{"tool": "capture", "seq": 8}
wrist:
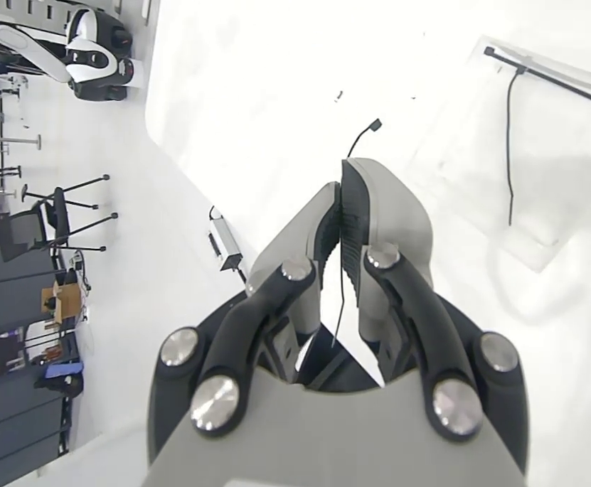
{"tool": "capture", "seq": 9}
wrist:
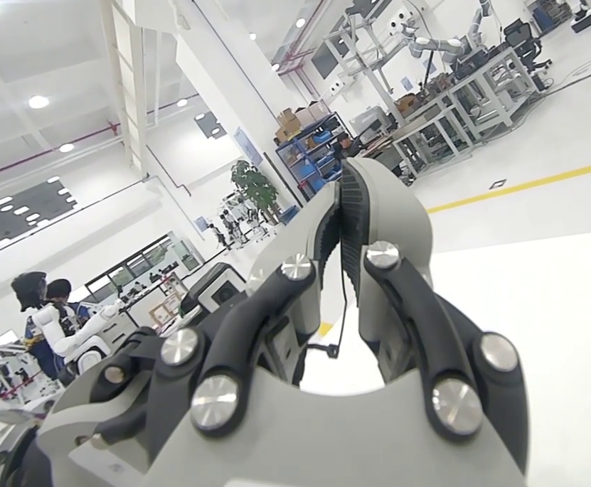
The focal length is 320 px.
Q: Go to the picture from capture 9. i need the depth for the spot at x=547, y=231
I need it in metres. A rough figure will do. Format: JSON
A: {"result_m": 1.6}
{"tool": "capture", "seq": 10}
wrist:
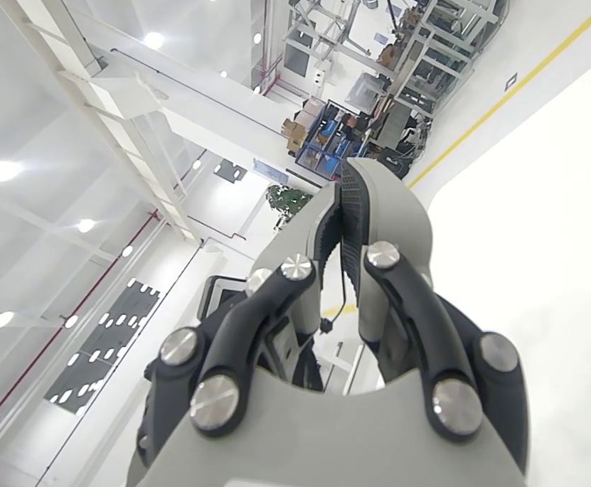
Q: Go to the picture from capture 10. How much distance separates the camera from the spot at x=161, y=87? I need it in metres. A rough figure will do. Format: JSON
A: {"result_m": 6.2}
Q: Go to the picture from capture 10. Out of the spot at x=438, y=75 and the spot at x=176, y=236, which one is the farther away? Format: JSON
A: {"result": "spot at x=176, y=236"}
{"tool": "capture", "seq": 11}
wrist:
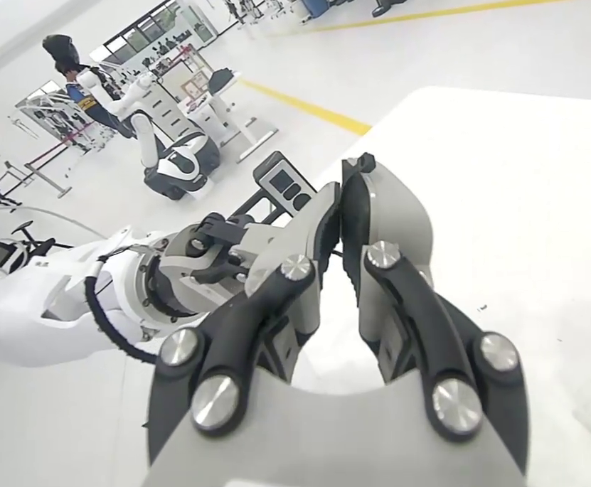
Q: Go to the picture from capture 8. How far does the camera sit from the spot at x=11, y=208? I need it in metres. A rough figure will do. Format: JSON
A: {"result_m": 4.9}
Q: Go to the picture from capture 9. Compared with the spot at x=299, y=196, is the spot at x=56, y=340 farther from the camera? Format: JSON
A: {"result": false}
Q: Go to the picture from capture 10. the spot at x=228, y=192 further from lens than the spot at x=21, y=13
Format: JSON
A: {"result": true}
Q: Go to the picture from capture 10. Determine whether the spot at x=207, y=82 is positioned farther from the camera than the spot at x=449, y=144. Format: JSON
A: {"result": true}
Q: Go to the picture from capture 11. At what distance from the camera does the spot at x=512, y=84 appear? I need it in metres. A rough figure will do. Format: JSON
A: {"result_m": 1.5}
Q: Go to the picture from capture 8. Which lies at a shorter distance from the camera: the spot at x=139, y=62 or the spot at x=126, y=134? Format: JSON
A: {"result": "spot at x=139, y=62"}
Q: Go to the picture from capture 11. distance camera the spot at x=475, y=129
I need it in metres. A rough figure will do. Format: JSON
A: {"result_m": 0.5}
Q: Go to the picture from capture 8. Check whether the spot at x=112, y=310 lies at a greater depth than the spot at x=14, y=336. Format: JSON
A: {"result": false}
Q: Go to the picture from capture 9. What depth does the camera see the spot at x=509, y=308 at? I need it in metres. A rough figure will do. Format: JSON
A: {"result_m": 0.4}
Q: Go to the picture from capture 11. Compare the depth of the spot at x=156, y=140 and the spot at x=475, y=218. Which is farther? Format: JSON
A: {"result": "spot at x=156, y=140"}
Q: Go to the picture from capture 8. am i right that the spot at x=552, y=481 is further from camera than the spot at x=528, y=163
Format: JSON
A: {"result": true}
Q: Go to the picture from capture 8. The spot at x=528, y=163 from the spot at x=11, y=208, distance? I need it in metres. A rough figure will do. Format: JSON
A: {"result_m": 6.2}
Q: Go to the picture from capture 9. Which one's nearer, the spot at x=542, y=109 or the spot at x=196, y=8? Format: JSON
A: {"result": "spot at x=542, y=109"}
